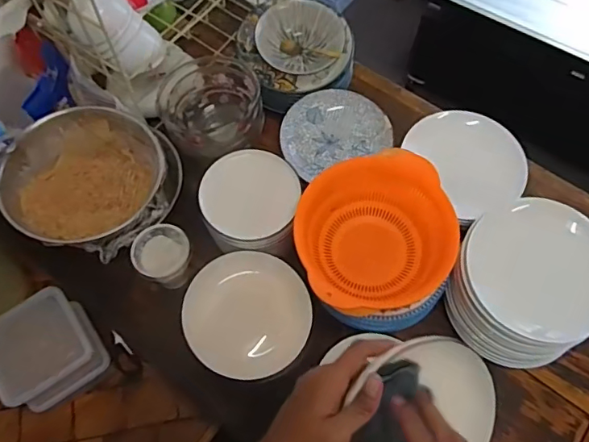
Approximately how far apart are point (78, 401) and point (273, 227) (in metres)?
0.471

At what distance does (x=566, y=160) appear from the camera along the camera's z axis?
1.657 metres

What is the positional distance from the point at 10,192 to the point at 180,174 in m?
0.267

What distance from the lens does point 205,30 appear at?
1.112 meters

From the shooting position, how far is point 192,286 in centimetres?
80.1

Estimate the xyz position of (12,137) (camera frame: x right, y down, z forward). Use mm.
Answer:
(-448, -133, 811)

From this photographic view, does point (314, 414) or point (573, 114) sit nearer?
point (314, 414)

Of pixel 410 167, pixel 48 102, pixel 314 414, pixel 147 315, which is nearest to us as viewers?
pixel 314 414

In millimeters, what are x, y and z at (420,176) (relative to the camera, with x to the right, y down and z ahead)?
(186, -66, 753)

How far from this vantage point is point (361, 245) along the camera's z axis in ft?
2.702

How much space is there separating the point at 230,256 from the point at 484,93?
124.8 centimetres

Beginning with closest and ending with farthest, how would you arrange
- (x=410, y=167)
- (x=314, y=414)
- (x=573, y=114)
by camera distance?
(x=314, y=414) → (x=410, y=167) → (x=573, y=114)

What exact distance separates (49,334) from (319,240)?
446 mm

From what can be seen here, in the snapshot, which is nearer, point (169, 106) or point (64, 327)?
point (64, 327)

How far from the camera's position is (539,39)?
1.533 meters

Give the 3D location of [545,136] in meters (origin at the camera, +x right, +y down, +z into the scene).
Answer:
(0.809, -0.271, 1.639)

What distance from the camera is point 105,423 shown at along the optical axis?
887mm

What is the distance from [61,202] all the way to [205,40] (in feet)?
1.647

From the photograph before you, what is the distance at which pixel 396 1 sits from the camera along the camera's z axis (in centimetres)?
219.5

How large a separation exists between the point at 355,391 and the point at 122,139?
635 millimetres

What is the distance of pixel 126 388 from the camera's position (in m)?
0.912

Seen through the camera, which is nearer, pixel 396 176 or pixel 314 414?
pixel 314 414

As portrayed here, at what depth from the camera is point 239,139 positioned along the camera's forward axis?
87.9 centimetres
